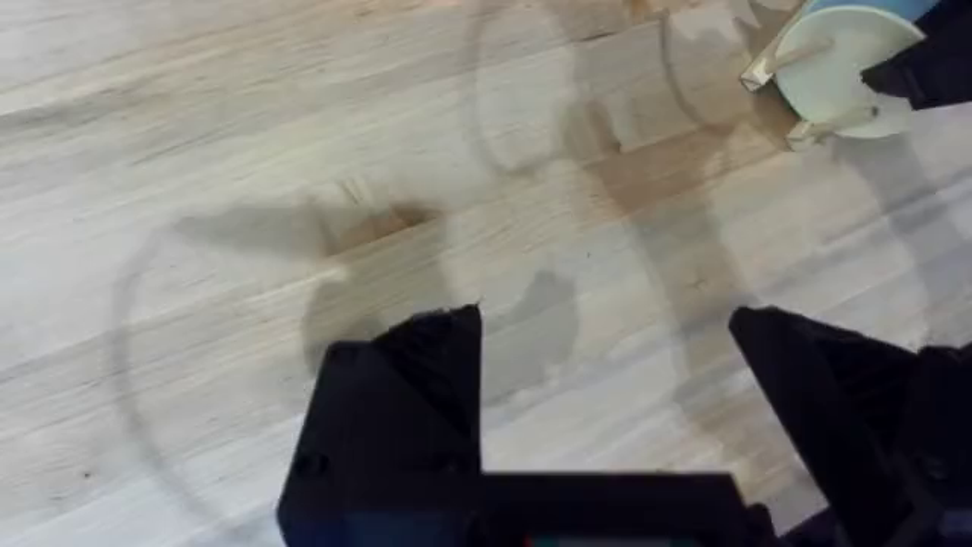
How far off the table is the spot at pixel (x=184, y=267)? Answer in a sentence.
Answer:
Its height is 0.000 metres.
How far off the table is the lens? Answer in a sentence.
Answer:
It's 0.384 metres up.
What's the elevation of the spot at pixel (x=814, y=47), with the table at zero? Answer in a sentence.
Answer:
Its height is 0.054 metres.
